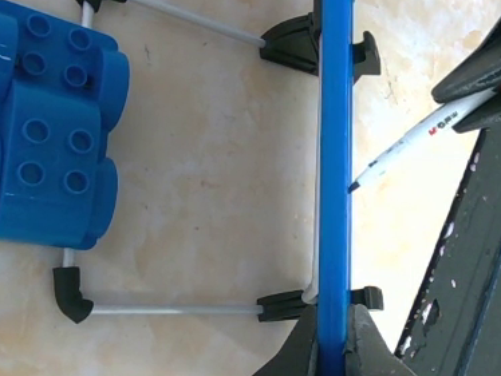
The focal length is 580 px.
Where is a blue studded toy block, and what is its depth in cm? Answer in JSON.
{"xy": [35, 171], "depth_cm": 21.3}
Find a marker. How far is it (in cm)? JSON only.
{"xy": [449, 114], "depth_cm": 25.3}
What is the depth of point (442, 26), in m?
0.436
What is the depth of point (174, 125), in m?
0.291
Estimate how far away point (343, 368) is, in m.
0.104
